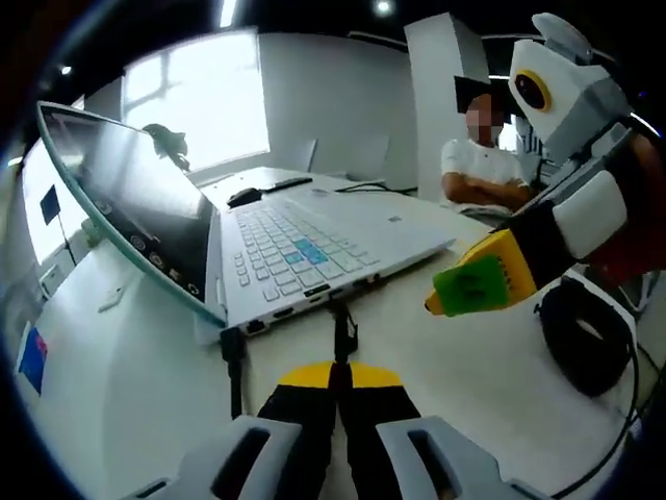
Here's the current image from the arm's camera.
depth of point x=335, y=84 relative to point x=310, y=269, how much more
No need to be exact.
1.90 meters

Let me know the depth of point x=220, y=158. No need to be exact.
2.02 meters

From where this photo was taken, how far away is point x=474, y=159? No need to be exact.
0.84 meters

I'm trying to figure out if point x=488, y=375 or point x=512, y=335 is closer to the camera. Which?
point x=488, y=375

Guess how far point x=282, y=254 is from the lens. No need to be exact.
0.22 meters

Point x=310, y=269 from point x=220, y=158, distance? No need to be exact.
2.54 meters

